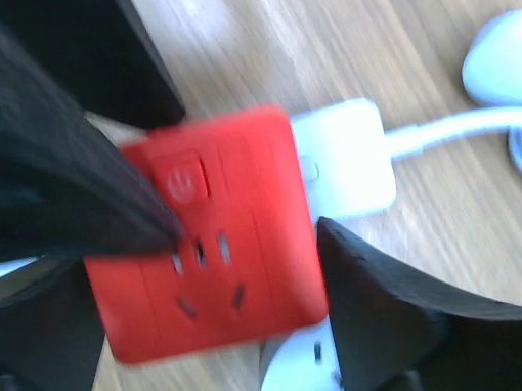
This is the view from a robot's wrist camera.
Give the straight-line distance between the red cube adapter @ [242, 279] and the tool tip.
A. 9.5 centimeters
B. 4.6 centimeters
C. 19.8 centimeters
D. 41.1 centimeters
B
